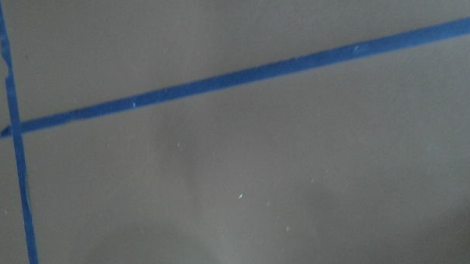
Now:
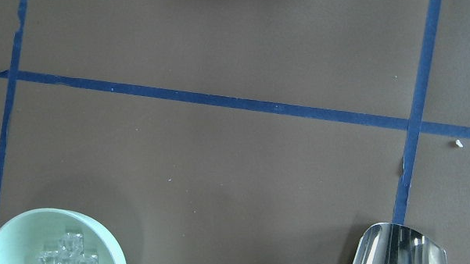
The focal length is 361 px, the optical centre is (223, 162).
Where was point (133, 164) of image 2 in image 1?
[187, 190]
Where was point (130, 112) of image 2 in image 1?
[164, 125]
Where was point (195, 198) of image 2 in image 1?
[283, 209]
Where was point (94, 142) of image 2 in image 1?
[131, 178]
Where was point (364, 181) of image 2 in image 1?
out of view
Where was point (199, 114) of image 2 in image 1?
[252, 97]
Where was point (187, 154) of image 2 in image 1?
[253, 154]
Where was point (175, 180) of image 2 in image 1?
[249, 193]
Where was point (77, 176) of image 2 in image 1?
[124, 227]
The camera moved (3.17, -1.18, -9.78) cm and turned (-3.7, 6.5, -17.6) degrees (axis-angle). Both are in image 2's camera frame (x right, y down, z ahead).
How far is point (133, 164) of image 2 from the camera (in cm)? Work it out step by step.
In image 1: (187, 190)
Lens distortion: small
Without the rotation = (187, 190) rotated by (3.7, -6.5, 17.6) degrees = (142, 149)
Shift in y = 149 - 164 = -15 px
Pixels from centre = 149 - 162 = -13 px
Depth = (focal length * move down - pixels from centre * move ahead) / shift = (361 * (-1.18) - (-13) * (-9.78)) / (-15) = (-425.98 - 127.14) / (-15) = -553.12 / (-15) = 36.9 cm
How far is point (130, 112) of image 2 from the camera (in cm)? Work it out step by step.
In image 1: (164, 125)
Lens distortion: small
Without the rotation = (164, 125) rotated by (3.7, -6.5, 17.6) degrees = (139, 77)
Shift in y = 77 - 112 = -35 px
Pixels from centre = 77 - 162 = -85 px
Depth = (focal length * move down - pixels from centre * move ahead) / shift = (361 * (-1.18) - (-85) * (-9.78)) / (-35) = (-425.98 - 831.3) / (-35) = -1257.28 / (-35) = 35.9 cm
